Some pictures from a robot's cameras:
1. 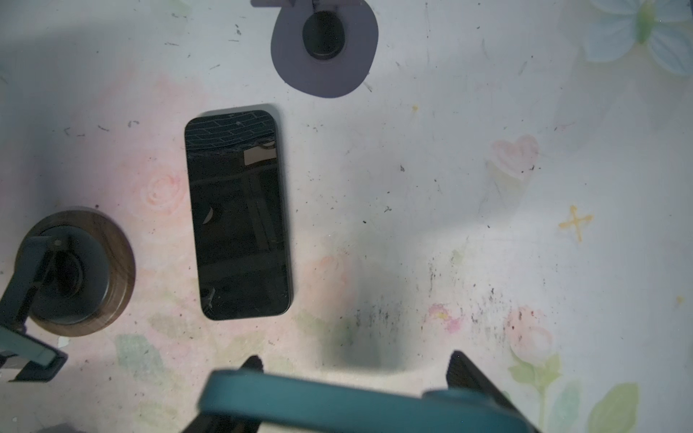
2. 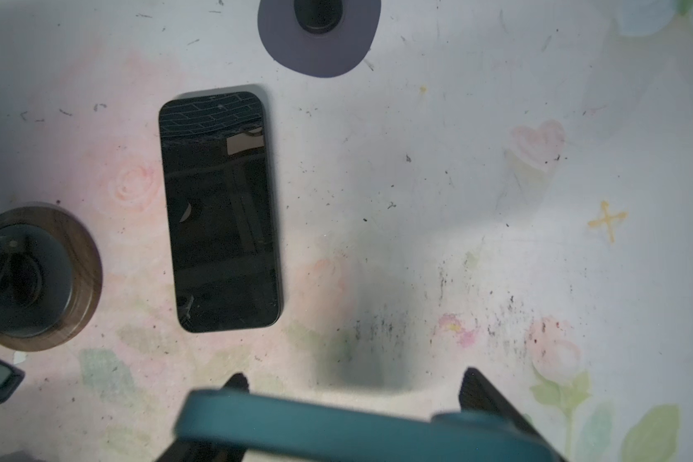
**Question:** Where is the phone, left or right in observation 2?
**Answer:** left

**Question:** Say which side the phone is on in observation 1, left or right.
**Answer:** left

